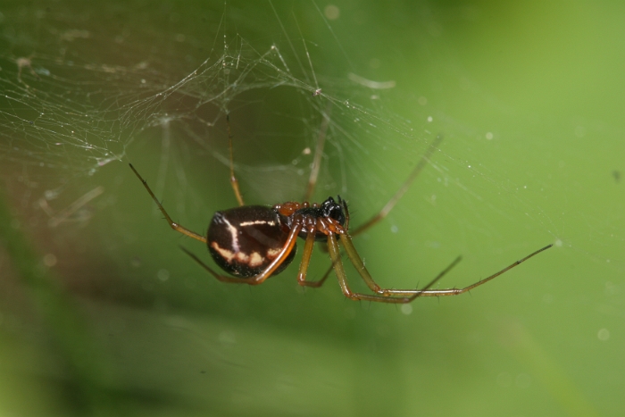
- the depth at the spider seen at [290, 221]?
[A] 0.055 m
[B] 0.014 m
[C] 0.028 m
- [C]
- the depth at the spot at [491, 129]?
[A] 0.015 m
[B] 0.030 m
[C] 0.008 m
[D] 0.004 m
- [B]
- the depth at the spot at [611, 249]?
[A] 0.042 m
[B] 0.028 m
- [B]
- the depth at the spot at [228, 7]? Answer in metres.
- 0.030 m
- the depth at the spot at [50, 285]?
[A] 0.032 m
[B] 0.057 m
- [A]
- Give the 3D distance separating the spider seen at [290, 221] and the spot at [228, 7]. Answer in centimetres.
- 1.1 cm
